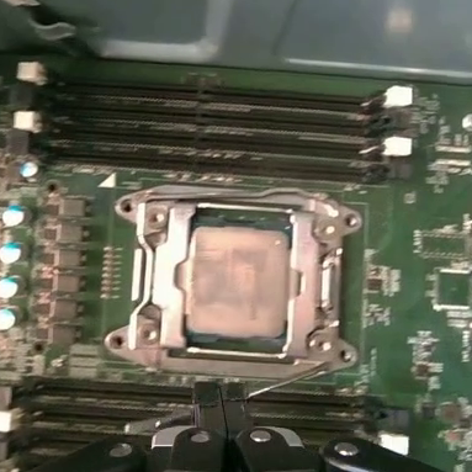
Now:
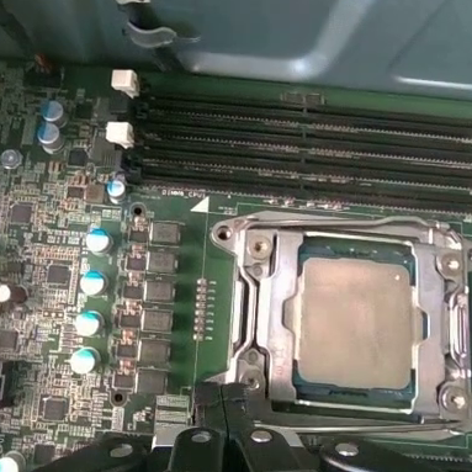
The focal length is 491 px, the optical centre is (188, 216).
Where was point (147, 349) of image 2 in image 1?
[60, 307]
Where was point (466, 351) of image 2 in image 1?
[335, 304]
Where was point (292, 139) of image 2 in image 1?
[190, 119]
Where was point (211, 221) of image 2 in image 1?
[117, 195]
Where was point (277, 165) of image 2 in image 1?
[177, 143]
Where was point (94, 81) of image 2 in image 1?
[9, 70]
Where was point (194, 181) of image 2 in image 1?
[102, 160]
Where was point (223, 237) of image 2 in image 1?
[128, 209]
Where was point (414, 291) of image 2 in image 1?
[292, 254]
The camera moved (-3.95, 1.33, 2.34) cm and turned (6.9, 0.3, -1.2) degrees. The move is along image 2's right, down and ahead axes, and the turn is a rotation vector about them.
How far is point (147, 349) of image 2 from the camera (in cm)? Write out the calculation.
In image 1: (60, 307)
Lens distortion: small
Corrected for the turn = (60, 307) rotated by (-6.9, -0.3, 1.2) degrees = (51, 367)
Shift in x = 51 - 147 = -96 px
Pixels from centre = 51 - 188 = -137 px
Depth = (focal length * move right - pixels from centre * move ahead) / shift = (491 * (-3.95) - (-137) * 2.34) / (-96) = (-1939.45 - (-320.58)) / (-96) = -1618.87 / (-96) = 16.9 cm
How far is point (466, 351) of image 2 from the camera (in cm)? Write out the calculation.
In image 1: (335, 304)
Lens distortion: small
Corrected for the turn = (335, 304) rotated by (-6.9, -0.3, 1.2) degrees = (334, 370)
Shift in x = 334 - 466 = -132 px
Pixels from centre = 334 - 188 = 146 px
Depth = (focal length * move right - pixels from centre * move ahead) / shift = (491 * (-3.95) - 146 * 2.34) / (-132) = (-1939.45 - 341.64) / (-132) = -2281.09 / (-132) = 17.3 cm
